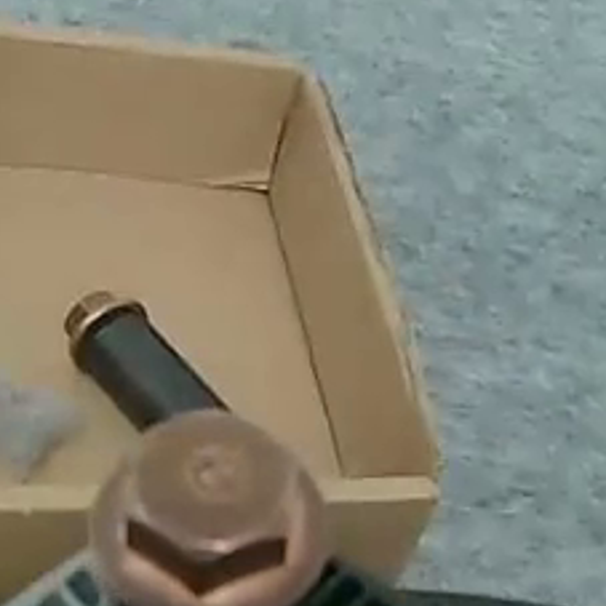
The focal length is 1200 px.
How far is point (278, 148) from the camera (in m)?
0.359
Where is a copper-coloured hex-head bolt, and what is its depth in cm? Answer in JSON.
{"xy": [209, 519], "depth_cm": 11.2}
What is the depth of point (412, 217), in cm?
40.1
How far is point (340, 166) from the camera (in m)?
0.319
